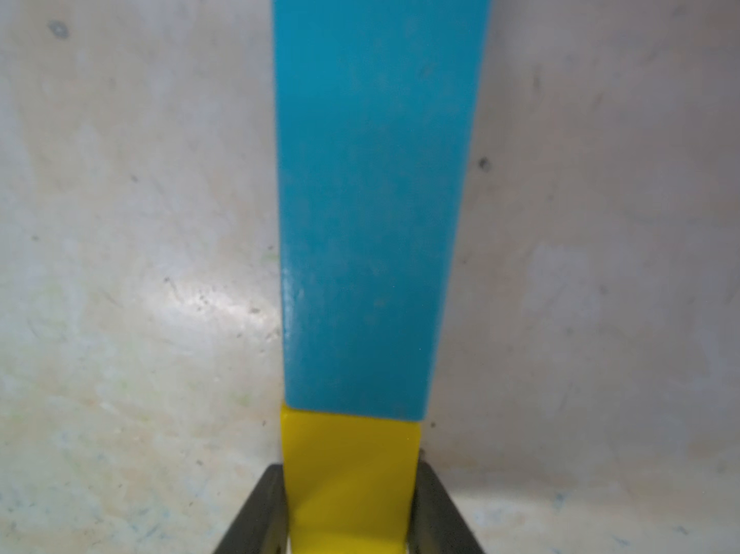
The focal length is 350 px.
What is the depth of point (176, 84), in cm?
6.3
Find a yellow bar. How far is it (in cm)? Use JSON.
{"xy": [350, 496], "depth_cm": 8.2}
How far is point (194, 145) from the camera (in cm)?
6.6
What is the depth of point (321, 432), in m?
0.076
